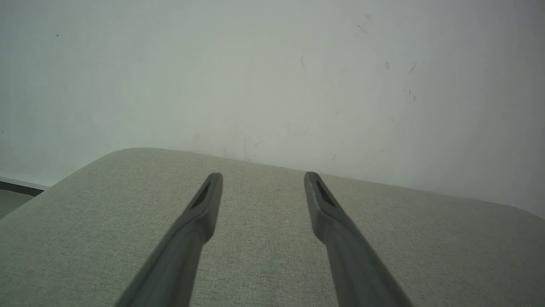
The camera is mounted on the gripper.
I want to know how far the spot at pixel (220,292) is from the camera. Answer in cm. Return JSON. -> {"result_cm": 20.3}
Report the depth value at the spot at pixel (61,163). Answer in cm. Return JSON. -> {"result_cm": 70.5}
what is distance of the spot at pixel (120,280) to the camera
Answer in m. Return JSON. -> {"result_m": 0.201}
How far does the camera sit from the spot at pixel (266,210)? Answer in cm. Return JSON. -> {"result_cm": 31.7}
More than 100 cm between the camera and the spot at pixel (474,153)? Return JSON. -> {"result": false}
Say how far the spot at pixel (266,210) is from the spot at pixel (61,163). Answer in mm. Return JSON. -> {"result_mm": 826}
